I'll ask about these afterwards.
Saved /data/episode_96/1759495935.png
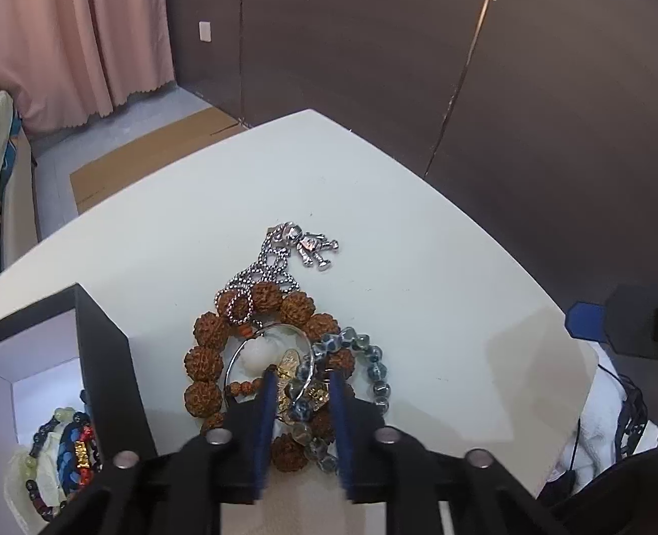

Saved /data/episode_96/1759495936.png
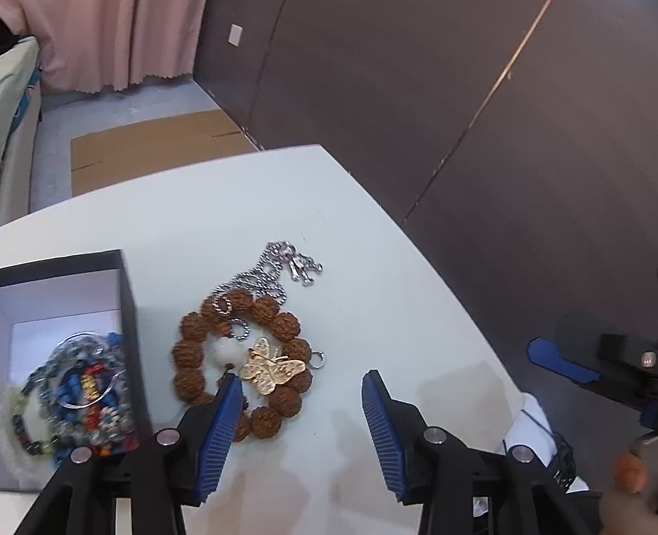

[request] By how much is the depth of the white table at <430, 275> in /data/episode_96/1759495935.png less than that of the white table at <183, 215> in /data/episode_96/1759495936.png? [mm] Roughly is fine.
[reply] 36
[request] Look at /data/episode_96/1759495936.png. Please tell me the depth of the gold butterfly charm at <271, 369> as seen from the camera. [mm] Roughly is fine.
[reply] 176
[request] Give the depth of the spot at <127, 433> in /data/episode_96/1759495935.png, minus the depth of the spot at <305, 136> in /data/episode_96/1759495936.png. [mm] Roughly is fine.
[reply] -803
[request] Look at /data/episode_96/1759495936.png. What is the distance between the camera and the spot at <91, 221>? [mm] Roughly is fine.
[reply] 196
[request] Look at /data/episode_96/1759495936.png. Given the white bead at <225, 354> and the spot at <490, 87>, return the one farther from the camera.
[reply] spot at <490, 87>
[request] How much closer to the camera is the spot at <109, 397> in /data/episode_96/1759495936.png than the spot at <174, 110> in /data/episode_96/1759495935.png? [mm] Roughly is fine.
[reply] 1047
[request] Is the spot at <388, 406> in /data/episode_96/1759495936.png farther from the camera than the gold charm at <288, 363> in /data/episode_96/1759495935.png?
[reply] no
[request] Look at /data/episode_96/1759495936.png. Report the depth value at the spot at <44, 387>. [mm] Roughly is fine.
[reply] 104
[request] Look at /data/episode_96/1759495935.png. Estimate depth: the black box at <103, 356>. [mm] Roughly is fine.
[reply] 101
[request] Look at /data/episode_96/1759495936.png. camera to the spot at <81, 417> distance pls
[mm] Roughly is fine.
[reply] 109
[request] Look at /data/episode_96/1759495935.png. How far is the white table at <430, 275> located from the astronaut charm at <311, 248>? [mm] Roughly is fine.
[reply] 80
